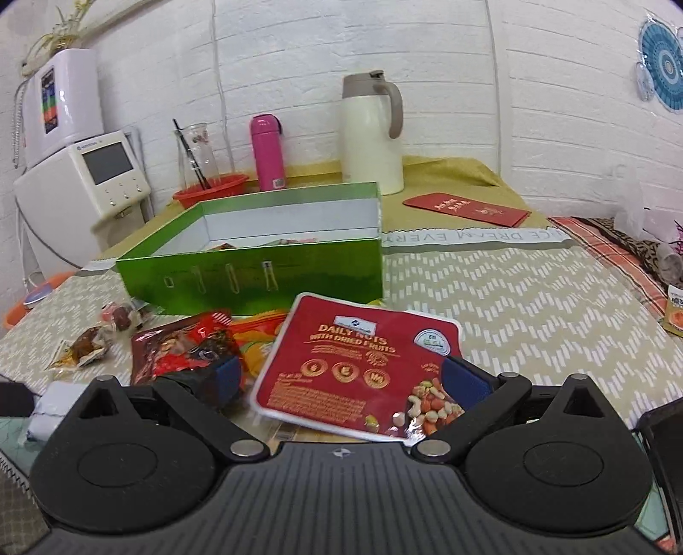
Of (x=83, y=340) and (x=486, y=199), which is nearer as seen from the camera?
(x=83, y=340)

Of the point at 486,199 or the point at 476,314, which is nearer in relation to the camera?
the point at 476,314

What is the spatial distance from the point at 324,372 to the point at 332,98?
0.662m

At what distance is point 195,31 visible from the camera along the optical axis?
0.567 m

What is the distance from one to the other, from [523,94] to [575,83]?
0.570 feet

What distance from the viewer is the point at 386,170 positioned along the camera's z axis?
1.994 feet

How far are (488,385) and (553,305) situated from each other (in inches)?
8.30

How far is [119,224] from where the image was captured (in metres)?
0.694

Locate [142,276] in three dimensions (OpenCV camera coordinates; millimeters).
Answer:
(-204, -1, 280)

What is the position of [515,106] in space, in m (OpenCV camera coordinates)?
(0.408, -0.407, 0.595)

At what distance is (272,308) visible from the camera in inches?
11.02

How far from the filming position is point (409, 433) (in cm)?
14.9

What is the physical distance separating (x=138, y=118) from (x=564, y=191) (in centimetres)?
118.9

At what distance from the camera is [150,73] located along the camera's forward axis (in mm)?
621

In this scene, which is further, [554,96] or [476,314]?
[554,96]

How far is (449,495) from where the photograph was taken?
4.2 centimetres

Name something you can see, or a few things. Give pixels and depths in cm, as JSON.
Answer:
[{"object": "handle", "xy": [396, 114], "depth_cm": 51.9}, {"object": "red envelope", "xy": [468, 209], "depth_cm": 49.0}, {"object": "patterned tablecloth", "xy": [534, 308], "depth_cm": 24.8}, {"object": "pink bottle", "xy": [267, 154], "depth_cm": 64.2}, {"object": "open green box", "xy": [273, 273], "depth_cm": 26.1}]

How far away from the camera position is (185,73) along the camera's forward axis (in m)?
0.626
